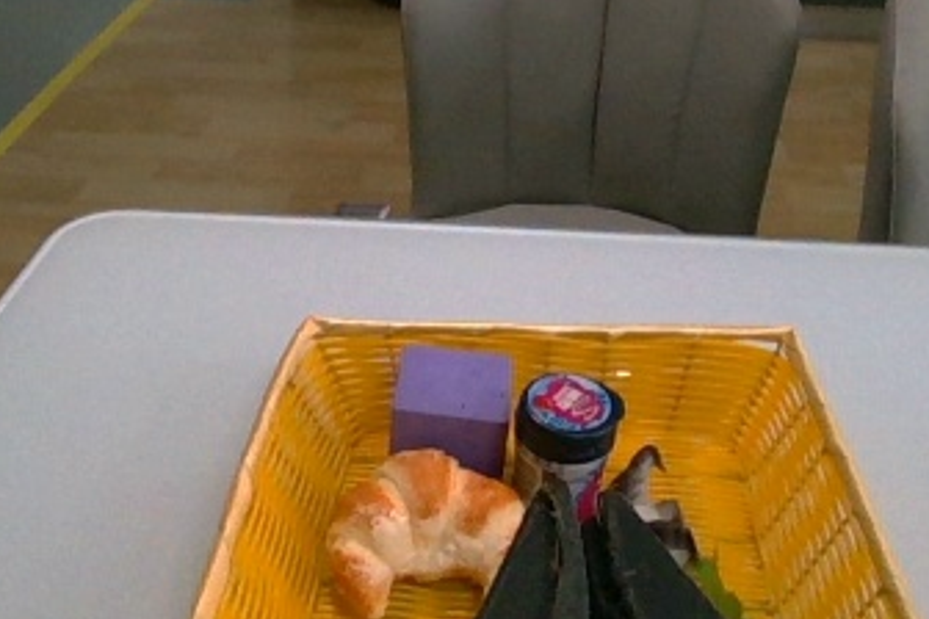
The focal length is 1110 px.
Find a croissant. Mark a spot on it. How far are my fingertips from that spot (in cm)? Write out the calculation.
Where the fingertips would meet: pixel (568, 525), depth ≈ 10.2 cm
Croissant: pixel (427, 520), depth ≈ 50.6 cm
Forward = object depth - fingertip depth = 50.6 - 10.2 = 40.4 cm
Right of the fingertips ≈ -2.9 cm
Down from the fingertips ≈ 8.3 cm
Total distance = sqrt(forward^2 + right^2 + down^2) = sqrt(40.4^2 + (-2.9)^2 + 8.3^2) = 41.3 cm
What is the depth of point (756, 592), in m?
0.526
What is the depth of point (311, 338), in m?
0.601
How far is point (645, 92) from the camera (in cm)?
120.2
